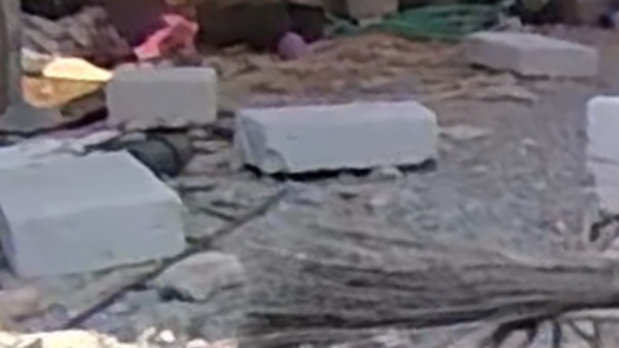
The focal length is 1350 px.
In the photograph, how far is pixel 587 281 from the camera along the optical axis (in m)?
0.703

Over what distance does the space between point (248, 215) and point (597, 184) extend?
0.598 metres

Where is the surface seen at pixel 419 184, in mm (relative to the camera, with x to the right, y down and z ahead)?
(155, 15, 1902)

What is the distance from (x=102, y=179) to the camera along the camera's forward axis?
1.682m

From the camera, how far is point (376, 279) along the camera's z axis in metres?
0.732

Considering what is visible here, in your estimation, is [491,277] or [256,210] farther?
[256,210]

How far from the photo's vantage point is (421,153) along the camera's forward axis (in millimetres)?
2018

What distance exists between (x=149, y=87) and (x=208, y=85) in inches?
6.32

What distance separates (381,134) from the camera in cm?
201.2

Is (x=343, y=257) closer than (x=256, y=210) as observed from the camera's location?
Yes

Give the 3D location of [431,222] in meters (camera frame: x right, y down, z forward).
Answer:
(0.156, 0.062, 1.727)

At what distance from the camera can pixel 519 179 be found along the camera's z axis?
194.7 cm

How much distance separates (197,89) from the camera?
2.546 m

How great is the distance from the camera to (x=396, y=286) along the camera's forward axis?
0.727 metres

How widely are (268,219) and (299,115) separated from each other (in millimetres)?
275

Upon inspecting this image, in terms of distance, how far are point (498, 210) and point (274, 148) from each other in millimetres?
404

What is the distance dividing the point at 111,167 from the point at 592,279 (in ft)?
3.716

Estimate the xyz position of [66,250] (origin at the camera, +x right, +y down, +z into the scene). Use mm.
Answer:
(-276, 86, 1586)

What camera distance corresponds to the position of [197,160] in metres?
2.160
